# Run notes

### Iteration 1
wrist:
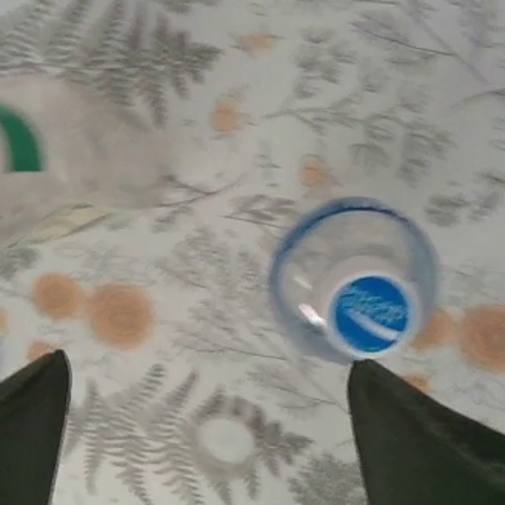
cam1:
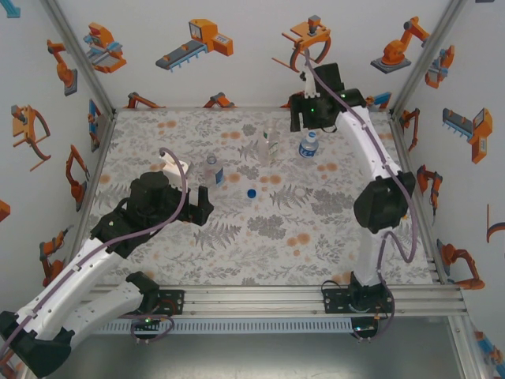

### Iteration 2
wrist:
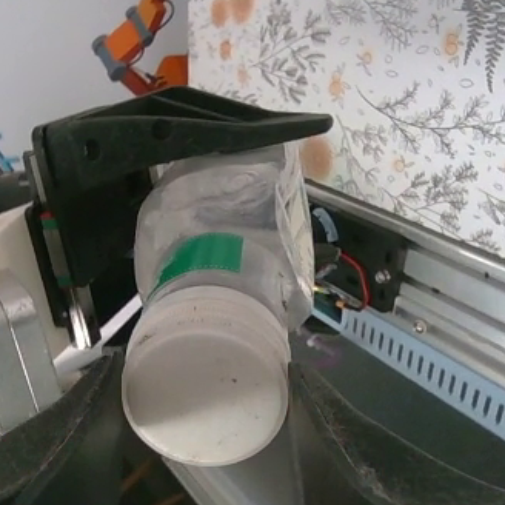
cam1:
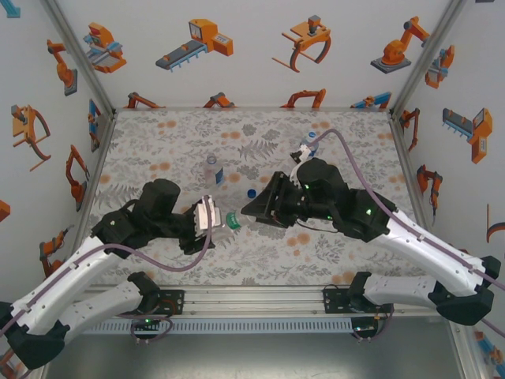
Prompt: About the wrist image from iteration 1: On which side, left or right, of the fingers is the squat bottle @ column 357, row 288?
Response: Should be right.

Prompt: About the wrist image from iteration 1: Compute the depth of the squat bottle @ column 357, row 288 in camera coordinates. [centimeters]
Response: The camera is 18.7 cm from the squat bottle @ column 357, row 288.

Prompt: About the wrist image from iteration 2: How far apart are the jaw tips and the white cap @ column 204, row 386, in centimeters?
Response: The fingertips are 1.5 cm from the white cap @ column 204, row 386.

